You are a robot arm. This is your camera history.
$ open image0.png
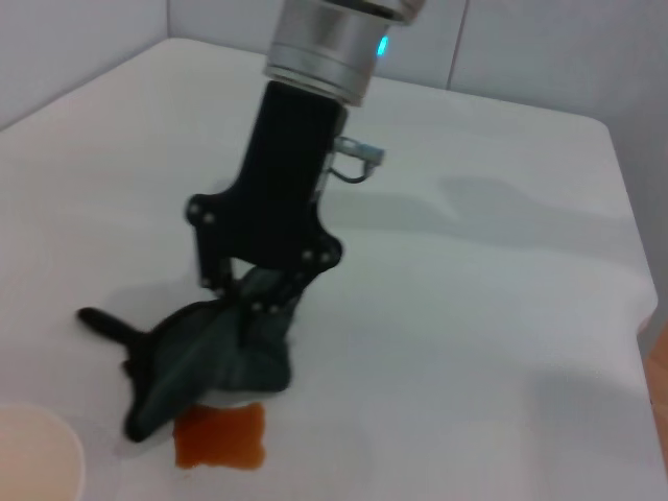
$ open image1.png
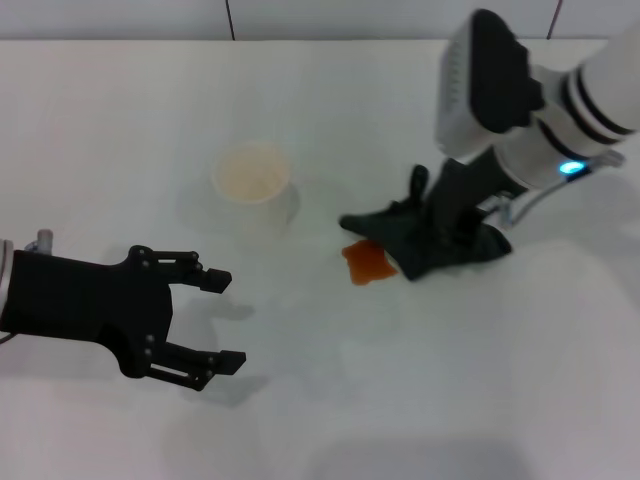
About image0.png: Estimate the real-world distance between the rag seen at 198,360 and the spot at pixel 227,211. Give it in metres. ~0.082 m
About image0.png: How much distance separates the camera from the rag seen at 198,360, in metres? ~0.343 m
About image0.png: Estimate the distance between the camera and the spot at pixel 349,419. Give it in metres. ~0.369 m
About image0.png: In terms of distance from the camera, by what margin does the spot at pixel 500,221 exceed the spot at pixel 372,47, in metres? ~0.262 m
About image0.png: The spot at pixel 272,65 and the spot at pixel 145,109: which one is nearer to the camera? the spot at pixel 272,65
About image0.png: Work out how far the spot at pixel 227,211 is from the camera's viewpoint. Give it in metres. ~0.334 m
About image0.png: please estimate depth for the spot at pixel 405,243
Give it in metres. ~0.528 m
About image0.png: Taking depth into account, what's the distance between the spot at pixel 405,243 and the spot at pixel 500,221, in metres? ~0.106 m
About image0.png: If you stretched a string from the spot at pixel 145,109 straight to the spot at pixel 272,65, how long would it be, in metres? ~0.401 m
